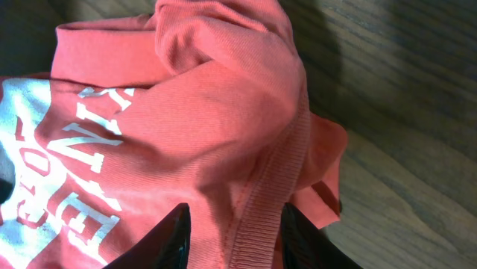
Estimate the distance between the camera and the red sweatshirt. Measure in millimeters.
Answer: 133 mm
